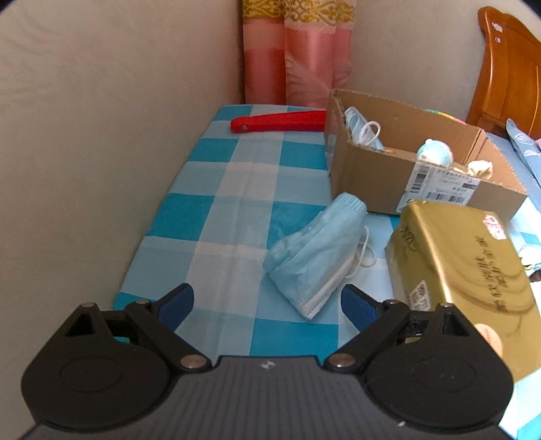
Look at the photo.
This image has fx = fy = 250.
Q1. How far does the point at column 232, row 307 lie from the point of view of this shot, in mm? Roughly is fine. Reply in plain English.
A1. The point at column 232, row 307 is at a depth of 163 mm.

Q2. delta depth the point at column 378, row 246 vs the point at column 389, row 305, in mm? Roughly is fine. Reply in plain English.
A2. Behind the point at column 389, row 305, at a greater camera distance, sits the point at column 378, row 246, by 104 mm.

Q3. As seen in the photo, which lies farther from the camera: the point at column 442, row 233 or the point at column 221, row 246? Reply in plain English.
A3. Between the point at column 442, row 233 and the point at column 221, row 246, the object deeper in the scene is the point at column 221, row 246.

